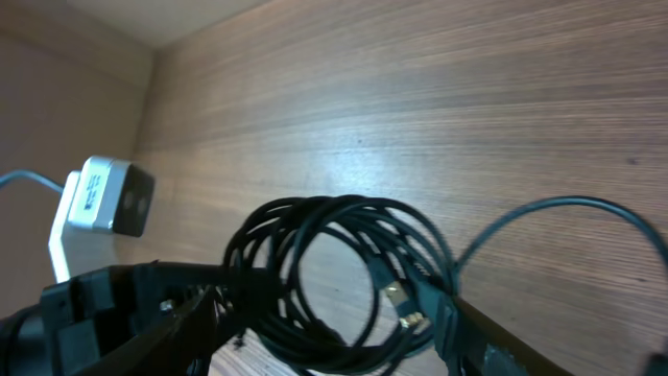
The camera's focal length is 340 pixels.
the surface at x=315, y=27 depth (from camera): 51.5 cm
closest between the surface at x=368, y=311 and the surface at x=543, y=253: the surface at x=543, y=253
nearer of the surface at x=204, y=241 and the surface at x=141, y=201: the surface at x=141, y=201
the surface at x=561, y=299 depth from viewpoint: 27.1 cm
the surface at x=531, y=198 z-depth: 29.6 cm
